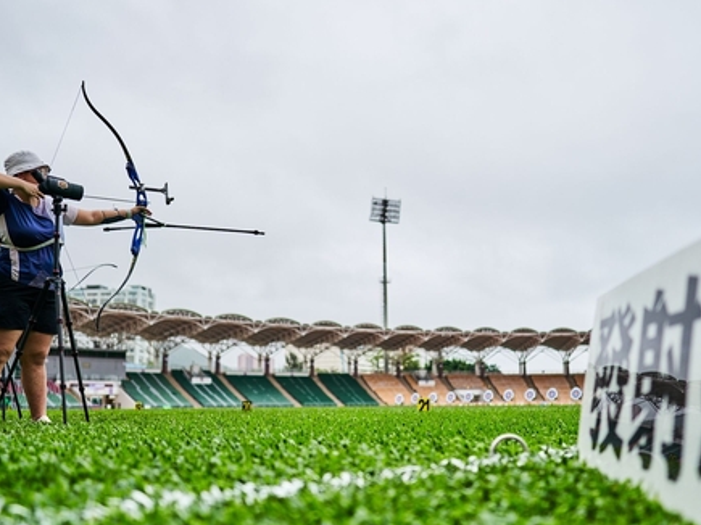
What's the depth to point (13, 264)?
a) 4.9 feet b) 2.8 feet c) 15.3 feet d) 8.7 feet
c
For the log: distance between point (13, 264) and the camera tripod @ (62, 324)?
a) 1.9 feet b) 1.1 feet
a
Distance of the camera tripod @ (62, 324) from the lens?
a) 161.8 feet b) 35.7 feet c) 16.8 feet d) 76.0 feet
c
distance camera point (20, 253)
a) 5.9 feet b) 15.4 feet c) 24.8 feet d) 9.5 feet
b
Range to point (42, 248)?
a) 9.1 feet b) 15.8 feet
b
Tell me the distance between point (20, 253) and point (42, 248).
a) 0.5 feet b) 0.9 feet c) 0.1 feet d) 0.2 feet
a
